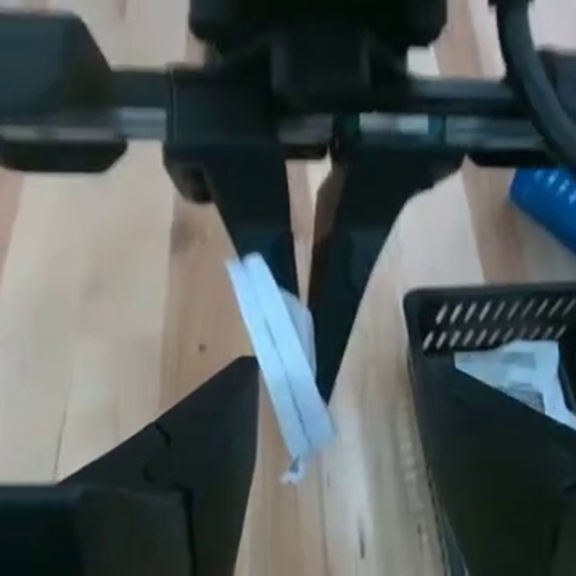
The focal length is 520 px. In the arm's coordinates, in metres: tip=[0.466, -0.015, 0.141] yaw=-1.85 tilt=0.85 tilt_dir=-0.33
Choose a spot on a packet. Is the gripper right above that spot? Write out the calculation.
Packet: pixel (280, 359)
Where the gripper would land: (291, 478)
Offset right in the image ~ -0.011 m
Offset up in the image ~ 0.010 m
Image right, in the arm's axes = (cos(yaw), sin(yaw)) = (cos(-1.85), sin(-1.85)) = (-0.276, -0.961)
Image up, in the arm's axes = (-sin(yaw), cos(yaw)) = (0.961, -0.276)
Move = offset right * image right + offset up * image up = -0.011 * (-0.276, -0.961) + 0.010 * (0.961, -0.276) = (0.013, 0.008) m
New position = tip + move = (0.466, -0.015) + (0.013, 0.008) = (0.479, -0.007) m
Length of the move = sqrt(0.013**2 + 0.008**2) = 0.015 m
Lined up (within 0.02 m)? 0.015 < 0.02, so yes
